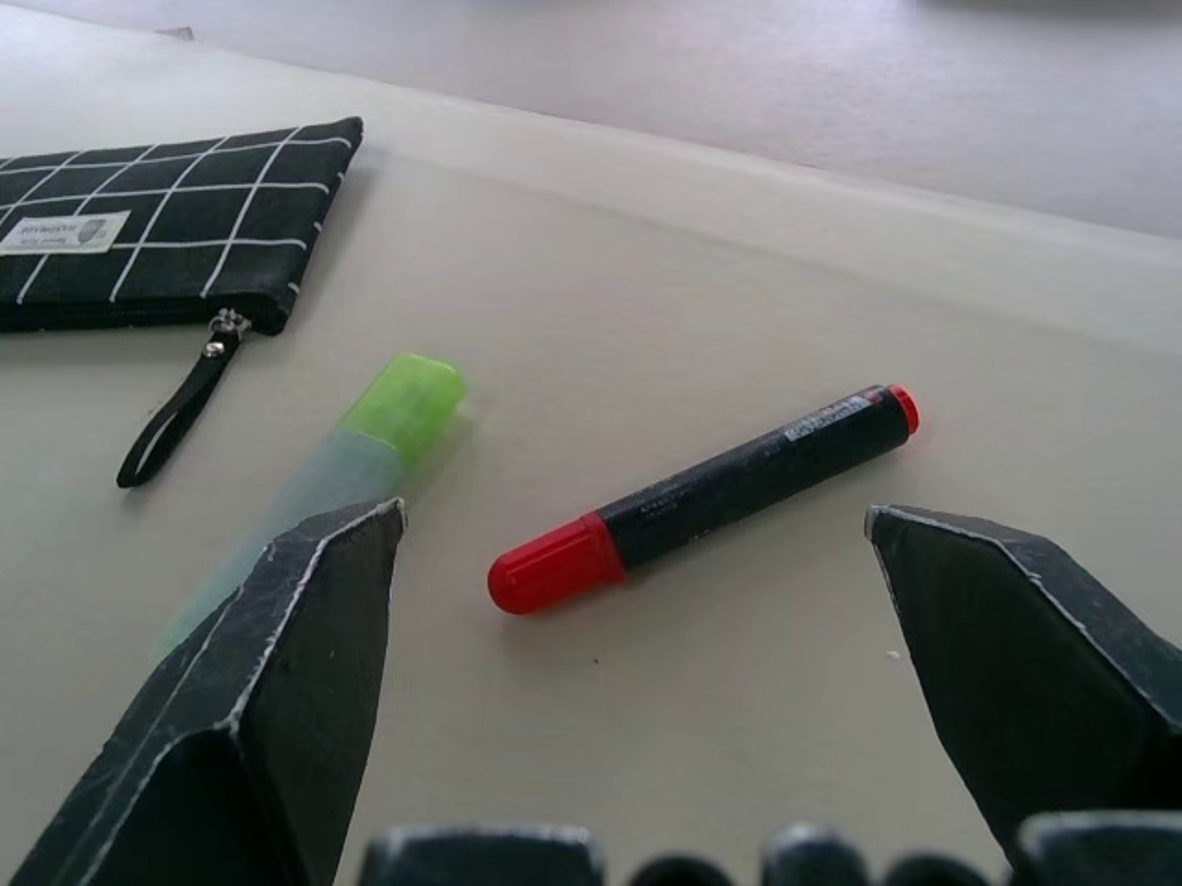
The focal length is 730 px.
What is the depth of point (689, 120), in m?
0.31
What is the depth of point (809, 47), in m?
0.33
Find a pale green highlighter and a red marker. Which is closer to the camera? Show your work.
Pale green highlighter: at (403, 410), depth ≈ 21.7 cm
Red marker: at (588, 552), depth ≈ 17.7 cm
Comparison: 17.7 < 21.7
Answer: red marker
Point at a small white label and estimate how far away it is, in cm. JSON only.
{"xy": [56, 235], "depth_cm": 29.6}
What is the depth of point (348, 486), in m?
0.21
